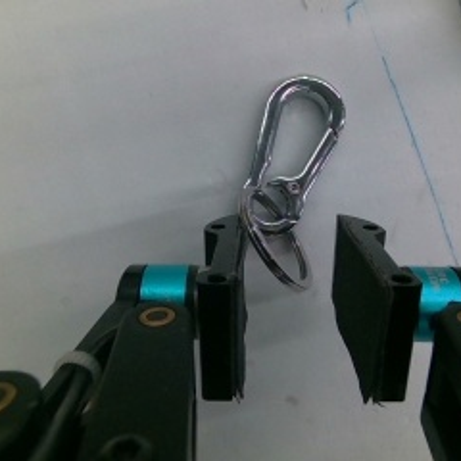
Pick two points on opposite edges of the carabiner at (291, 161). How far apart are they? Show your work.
True size: about 4.7 cm
Endpoints: (272, 233), (315, 77)
Size in the image = sqrt((315 - 272)^2 + (233 - 77)^2) = 162 px
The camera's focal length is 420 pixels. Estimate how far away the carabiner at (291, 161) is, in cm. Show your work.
Distance = focal length * true size / size in the image = 420 * 4.7 / 162 = 12.2 cm
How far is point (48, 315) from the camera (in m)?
0.11
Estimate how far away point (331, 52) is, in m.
0.12
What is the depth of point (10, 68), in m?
0.12
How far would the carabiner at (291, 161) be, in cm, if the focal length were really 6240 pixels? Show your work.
Distance = focal length * true size / size in the image = 6240 * 4.7 / 162 = 181.0 cm
